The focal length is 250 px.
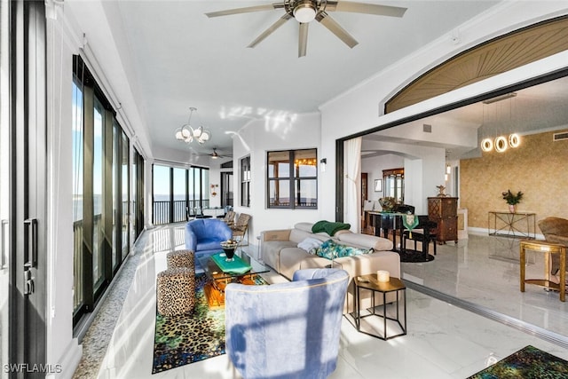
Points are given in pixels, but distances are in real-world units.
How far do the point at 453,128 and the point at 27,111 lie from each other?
8.08 m

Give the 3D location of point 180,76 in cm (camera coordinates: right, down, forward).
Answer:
(-168, -183, 410)

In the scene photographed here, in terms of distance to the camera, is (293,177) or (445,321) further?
(293,177)

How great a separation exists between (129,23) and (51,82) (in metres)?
1.59

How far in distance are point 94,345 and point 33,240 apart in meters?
1.46

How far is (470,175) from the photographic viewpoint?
29.9 ft

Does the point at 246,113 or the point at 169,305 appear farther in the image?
the point at 246,113

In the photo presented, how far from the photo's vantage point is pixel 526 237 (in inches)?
300

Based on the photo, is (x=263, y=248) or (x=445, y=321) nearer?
(x=445, y=321)

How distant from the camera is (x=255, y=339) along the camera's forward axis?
1.64m

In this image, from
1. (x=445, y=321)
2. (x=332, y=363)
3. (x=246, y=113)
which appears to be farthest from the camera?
(x=246, y=113)

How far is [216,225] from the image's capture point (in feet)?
16.7

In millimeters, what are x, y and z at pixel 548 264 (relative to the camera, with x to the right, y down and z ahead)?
(3707, 1043, 3537)

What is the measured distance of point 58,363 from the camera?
1789mm

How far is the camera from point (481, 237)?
26.2 feet

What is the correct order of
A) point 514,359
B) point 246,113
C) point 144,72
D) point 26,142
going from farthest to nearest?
point 246,113 → point 144,72 → point 514,359 → point 26,142

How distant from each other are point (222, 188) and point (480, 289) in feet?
36.0

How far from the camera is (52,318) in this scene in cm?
166

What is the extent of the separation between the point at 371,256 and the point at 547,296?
2611mm

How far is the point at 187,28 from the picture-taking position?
290 centimetres

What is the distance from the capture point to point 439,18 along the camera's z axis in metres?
2.75

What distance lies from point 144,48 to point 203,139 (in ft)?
7.31

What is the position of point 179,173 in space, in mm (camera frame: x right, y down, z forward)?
(-4893, -750, 11859)
